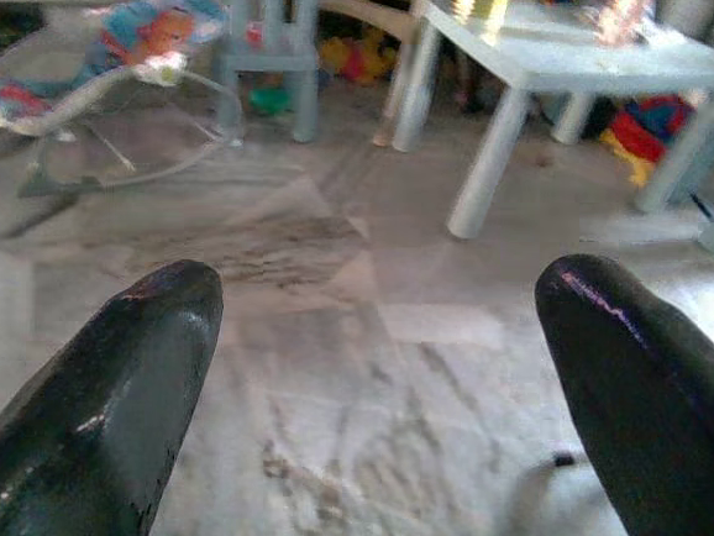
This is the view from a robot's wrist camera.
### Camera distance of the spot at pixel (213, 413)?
88.5 cm

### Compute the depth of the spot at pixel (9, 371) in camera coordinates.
87.5 cm

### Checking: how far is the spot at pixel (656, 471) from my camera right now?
7.0 cm

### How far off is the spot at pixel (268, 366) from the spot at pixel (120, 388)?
93.2 cm

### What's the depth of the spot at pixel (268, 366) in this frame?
96.7 cm

